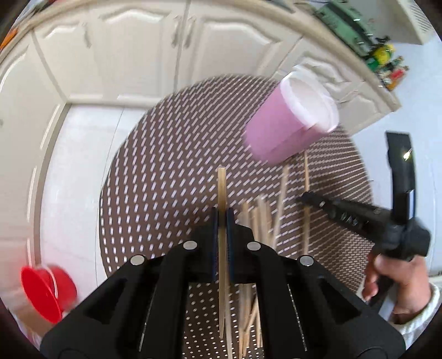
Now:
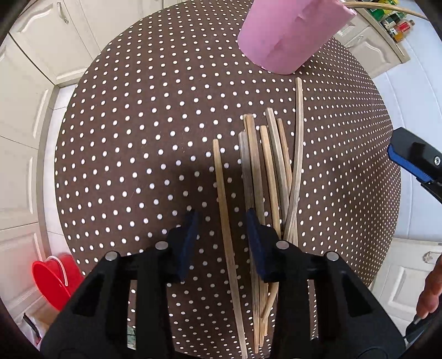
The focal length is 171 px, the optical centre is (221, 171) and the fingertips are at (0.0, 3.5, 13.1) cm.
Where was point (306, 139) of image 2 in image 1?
[284, 214]
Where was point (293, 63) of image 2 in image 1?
[284, 158]
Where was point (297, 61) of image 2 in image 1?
[287, 158]
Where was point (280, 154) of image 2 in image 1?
[264, 228]
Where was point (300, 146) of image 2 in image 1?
[278, 220]
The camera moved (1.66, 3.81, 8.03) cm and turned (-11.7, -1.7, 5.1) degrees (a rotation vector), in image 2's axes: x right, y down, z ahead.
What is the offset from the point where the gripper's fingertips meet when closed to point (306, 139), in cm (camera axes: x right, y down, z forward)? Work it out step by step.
Match in image 1: (284, 214)
Lens distortion: too large to triangulate
Depth by eye: about 15.1 cm
Right of the camera: about 8.3 cm
Down from the camera: about -3.1 cm
From the fingertips = (right, down, depth) - fingertips = (8.3, -3.1, 15.1) - (0.0, 3.5, 13.1) = (8.3, -6.6, 2.0) cm
Is that point where the fingertips would close? no
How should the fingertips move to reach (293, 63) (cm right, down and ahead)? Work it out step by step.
Match in image 1: (284, 158)
Lens distortion: too large to triangulate
Depth by eye: about 13.9 cm
Right of the camera: about 7.4 cm
Down from the camera: about -11.1 cm
From the fingertips = (right, down, depth) - fingertips = (7.4, -11.1, 13.9) - (0.0, 3.5, 13.1) = (7.4, -14.6, 0.8) cm
Is that point where the fingertips would close? no
